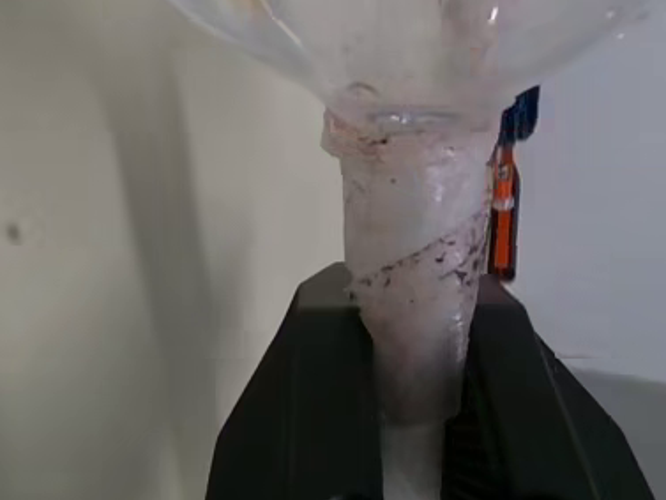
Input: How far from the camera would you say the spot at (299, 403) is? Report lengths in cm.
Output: Somewhere near 6.4 centimeters.
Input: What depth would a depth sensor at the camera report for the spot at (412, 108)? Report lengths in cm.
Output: 6.2 centimeters or so.
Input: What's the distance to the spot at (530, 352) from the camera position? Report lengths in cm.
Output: About 7.1 centimeters.
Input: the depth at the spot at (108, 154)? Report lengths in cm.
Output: Around 9.5 centimeters.
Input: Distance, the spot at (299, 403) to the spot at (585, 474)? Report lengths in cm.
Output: Roughly 2.6 centimeters.
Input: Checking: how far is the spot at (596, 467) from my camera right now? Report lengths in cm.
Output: I'd say 6.3 centimeters.
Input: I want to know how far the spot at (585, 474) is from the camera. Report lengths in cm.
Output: I'd estimate 6.2 centimeters.
